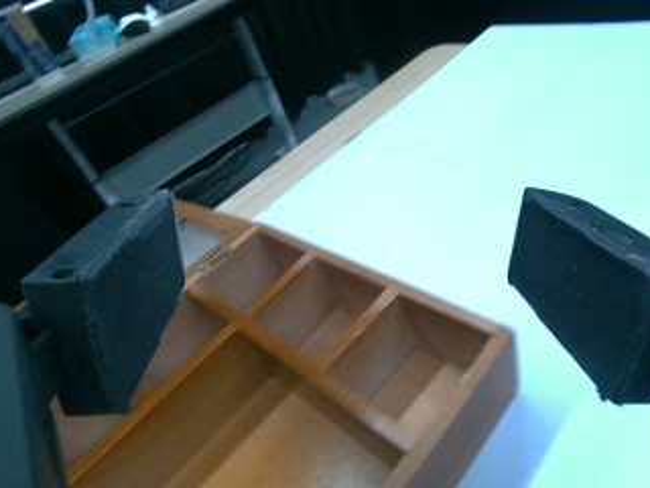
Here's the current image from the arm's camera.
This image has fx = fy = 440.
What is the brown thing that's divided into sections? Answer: It's a wooden box with several compartments.
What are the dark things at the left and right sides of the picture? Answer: Gripper fingers
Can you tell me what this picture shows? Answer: Two dark gripper fingers are held above an open wooden box with compartments, which sits at the edge of a table with a pale, white-green surface.
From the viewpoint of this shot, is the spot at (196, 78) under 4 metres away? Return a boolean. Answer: true
